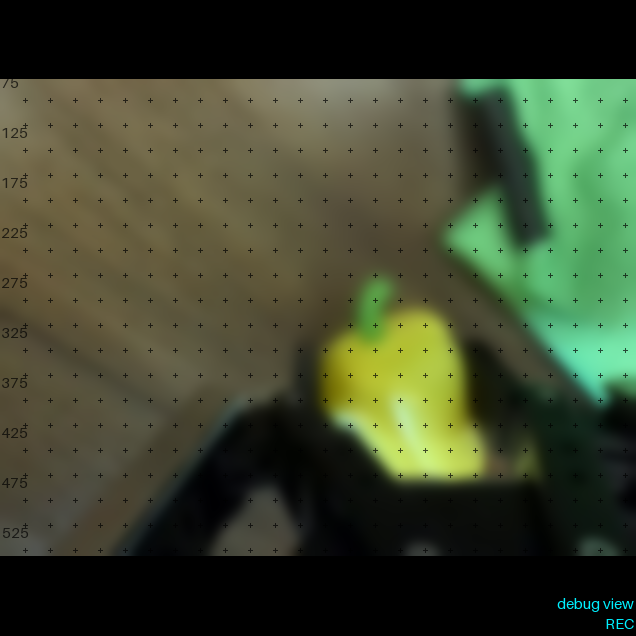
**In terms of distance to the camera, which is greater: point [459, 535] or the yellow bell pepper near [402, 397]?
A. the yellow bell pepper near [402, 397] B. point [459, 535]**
A

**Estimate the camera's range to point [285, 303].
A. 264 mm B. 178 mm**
B

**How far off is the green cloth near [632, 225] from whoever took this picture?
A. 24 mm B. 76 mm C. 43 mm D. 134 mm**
D

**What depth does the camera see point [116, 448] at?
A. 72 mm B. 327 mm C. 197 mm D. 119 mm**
C

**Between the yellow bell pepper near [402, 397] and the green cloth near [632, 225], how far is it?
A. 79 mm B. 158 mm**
A

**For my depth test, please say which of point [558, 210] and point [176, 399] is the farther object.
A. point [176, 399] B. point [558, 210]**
A

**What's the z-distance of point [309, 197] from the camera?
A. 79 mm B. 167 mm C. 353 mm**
B

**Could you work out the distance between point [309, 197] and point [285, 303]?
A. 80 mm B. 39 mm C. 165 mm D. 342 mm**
B

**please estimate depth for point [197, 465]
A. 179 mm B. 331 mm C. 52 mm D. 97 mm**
D

